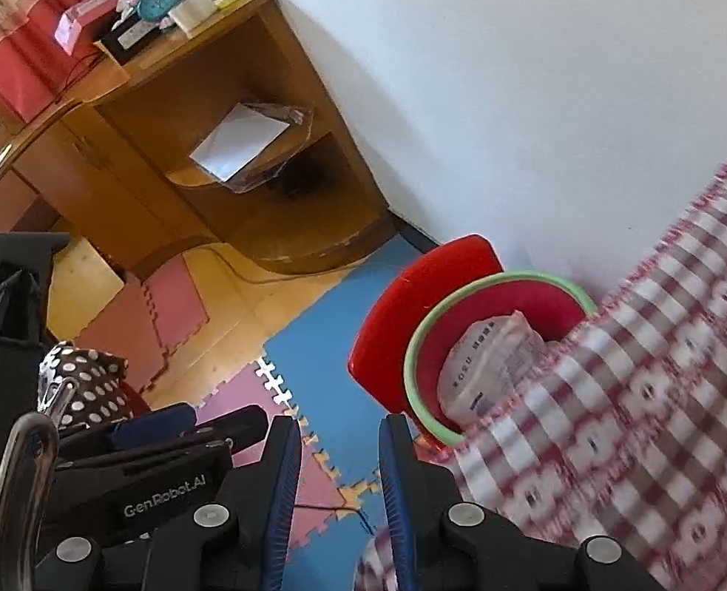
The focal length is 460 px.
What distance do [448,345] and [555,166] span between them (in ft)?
0.926

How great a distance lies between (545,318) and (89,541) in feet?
2.025

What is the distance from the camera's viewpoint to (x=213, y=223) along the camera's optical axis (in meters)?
1.408

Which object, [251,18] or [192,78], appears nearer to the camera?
[251,18]

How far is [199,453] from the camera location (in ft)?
0.474

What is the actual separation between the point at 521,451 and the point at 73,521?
0.188 metres

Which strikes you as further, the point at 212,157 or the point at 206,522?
the point at 212,157

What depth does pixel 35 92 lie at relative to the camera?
4.109 feet

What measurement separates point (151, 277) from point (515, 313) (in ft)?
5.169

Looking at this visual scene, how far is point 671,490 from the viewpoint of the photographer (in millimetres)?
162

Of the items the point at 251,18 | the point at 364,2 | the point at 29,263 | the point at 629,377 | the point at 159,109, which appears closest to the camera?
the point at 29,263

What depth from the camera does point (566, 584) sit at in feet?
0.201

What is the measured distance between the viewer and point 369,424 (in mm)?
1067

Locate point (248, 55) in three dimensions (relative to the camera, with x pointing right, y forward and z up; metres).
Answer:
(-0.283, 1.017, 0.610)

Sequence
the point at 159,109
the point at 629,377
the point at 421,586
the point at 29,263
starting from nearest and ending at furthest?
the point at 421,586, the point at 29,263, the point at 629,377, the point at 159,109

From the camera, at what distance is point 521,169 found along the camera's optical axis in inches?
23.08

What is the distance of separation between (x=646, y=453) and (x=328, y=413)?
0.995 m

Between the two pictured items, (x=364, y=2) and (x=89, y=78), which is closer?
(x=364, y=2)

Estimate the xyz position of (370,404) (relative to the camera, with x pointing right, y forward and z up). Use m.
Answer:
(0.017, 1.092, -0.264)

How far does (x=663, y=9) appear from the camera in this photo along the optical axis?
0.773 ft

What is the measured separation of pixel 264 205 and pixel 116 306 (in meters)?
0.851

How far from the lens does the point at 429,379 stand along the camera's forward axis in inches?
23.48

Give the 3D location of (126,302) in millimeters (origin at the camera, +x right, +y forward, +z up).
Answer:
(-996, 1738, -24)
